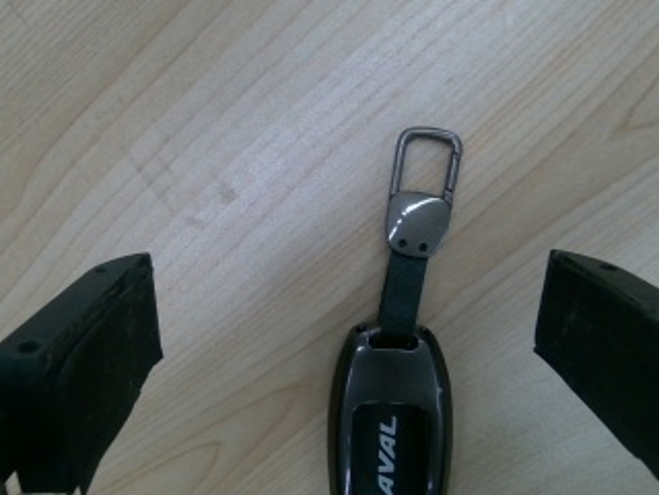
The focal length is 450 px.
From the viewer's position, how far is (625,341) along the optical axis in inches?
3.12

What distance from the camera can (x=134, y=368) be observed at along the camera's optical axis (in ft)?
0.272

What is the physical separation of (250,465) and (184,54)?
0.156m

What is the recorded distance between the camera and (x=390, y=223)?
0.148 m

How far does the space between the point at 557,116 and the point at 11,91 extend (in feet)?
0.646

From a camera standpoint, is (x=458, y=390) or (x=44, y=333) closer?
(x=44, y=333)

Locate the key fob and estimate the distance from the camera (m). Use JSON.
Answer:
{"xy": [392, 411], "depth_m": 0.148}

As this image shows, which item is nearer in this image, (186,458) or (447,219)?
(447,219)

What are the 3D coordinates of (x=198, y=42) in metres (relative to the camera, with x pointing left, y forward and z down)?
(0.047, 0.156, -0.073)

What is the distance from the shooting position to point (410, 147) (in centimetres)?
15.5

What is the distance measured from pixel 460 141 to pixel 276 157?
0.063 metres

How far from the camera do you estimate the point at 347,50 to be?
0.502 feet

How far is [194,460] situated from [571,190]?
171mm

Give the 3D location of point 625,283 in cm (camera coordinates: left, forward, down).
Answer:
(-5.3, 8.3, 0.6)

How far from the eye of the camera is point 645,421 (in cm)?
7.6

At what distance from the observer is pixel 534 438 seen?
16.2 centimetres

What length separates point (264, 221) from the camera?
0.162 m

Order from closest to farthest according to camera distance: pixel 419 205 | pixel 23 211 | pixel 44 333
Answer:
pixel 44 333, pixel 419 205, pixel 23 211
